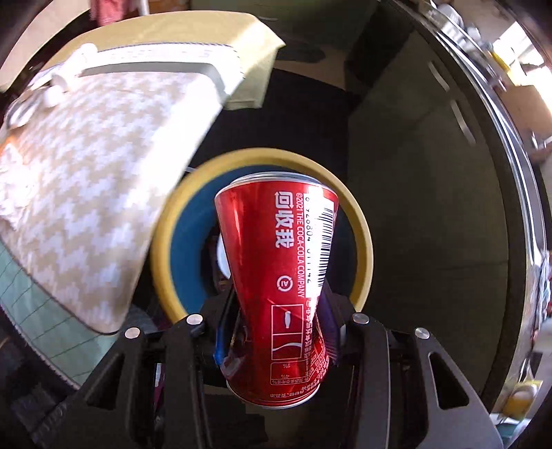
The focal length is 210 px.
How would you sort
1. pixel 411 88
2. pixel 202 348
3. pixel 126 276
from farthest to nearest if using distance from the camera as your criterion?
pixel 411 88
pixel 126 276
pixel 202 348

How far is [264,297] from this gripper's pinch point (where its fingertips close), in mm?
56

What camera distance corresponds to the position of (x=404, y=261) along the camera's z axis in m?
0.45

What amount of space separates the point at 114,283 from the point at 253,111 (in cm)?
105.1

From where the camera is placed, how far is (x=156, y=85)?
16.1cm

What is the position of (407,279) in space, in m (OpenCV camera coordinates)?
(0.314, 0.122, 0.421)

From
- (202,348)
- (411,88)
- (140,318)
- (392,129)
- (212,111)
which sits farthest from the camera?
(392,129)

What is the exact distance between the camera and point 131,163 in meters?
0.14

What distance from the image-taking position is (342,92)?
1.13 m

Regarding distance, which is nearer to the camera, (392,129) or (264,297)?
(264,297)

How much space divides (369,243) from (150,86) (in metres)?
0.29

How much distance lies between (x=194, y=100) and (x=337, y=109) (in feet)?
3.76

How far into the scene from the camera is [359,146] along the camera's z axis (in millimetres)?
837

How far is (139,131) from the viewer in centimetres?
14.8

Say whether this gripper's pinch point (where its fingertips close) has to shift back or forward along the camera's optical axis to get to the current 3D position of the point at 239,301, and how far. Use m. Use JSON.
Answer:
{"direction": "back", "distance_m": 0.047}

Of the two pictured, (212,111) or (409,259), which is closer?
(212,111)

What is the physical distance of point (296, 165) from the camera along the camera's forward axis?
0.737 ft

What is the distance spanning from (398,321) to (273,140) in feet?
2.88

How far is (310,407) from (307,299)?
99.2 cm

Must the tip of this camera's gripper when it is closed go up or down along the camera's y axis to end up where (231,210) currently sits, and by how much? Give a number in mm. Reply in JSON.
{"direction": "up", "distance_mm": 43}

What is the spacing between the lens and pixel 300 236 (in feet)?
0.24

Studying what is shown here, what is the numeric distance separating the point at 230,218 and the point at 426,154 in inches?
21.55

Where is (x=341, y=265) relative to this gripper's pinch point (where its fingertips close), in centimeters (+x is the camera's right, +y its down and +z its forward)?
(7.6, 0.7, 10.3)

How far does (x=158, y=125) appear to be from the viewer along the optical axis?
15.3 centimetres

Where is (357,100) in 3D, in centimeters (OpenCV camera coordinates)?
(43.3, -66.1, 89.8)

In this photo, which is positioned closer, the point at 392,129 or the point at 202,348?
the point at 202,348

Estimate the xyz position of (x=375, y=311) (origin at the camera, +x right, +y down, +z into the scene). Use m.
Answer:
(0.282, 0.233, 0.510)
